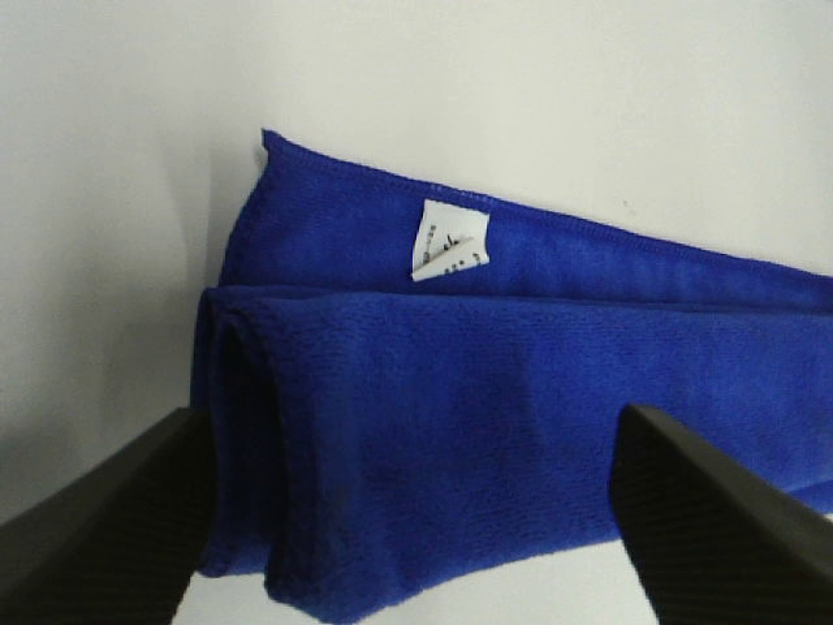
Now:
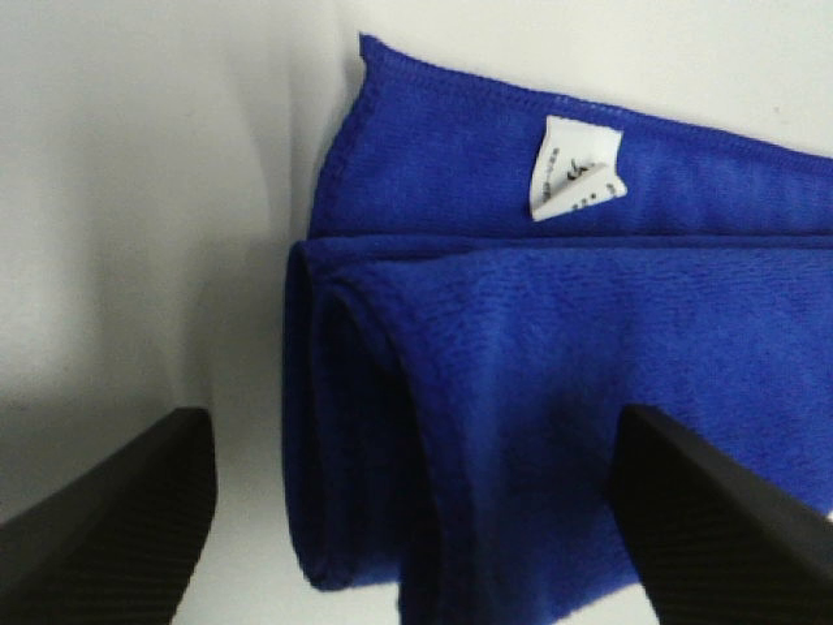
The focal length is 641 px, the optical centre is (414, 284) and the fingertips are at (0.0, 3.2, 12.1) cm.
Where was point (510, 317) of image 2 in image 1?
[368, 338]
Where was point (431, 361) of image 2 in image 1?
[293, 360]
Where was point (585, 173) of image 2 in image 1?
[456, 245]
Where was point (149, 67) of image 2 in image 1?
[95, 150]
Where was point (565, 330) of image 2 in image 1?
[416, 353]
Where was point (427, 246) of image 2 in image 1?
[314, 292]
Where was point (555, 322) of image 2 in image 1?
[407, 346]
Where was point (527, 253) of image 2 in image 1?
[391, 296]
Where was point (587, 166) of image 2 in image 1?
[460, 239]
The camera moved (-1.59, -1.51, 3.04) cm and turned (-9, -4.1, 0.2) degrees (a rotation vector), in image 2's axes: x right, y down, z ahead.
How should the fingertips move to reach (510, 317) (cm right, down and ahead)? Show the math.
In image 1: (368, 338)
Lens distortion: small
Without the rotation = (368, 338) rotated by (9, 4.1, -0.2) degrees = (414, 237)
Parallax in x = 414 - 510 = -96 px
Pixels from centre = 414 - 414 = 0 px
Depth = (focal length * move right - pixels from centre * move ahead) / parallax = (641 * (-1.59) - 0 * 3.04) / (-96) = (-1019.19 - 0) / (-96) = -1019.19 / (-96) = 10.6 cm
Right of the camera = (x - centre x) * depth / focal length = (510 - 414) * 10.6 / 641 = 1.6 cm
Down from the camera = (y - centre y) * depth / focal length = (317 - 284) * 10.6 / 641 = 0.5 cm
From the fingertips = (right, down, depth) - fingertips = (1.6, 0.5, 10.6) - (0.0, 3.2, 12.1) = (1.6, -2.7, -1.5) cm
Between the fingers? no
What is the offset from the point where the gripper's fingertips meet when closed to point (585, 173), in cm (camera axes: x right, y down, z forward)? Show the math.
In image 1: (456, 245)
Lens distortion: small
Without the rotation = (456, 245) rotated by (9, 4.1, -0.2) degrees = (504, 141)
Parallax in x = 504 - 585 = -81 px
Pixels from centre = 504 - 414 = 90 px
Depth = (focal length * move right - pixels from centre * move ahead) / parallax = (641 * (-1.59) - 90 * 3.04) / (-81) = (-1019.19 - 273.6) / (-81) = -1292.79 / (-81) = 16.0 cm
Right of the camera = (x - centre x) * depth / focal length = (585 - 414) * 16.0 / 641 = 4.3 cm
Down from the camera = (y - centre y) * depth / focal length = (173 - 284) * 16.0 / 641 = -2.8 cm
From the fingertips = (right, down, depth) - fingertips = (4.3, -2.8, 16.0) - (0.0, 3.2, 12.1) = (4.3, -6.0, 3.9) cm
Between the fingers? no
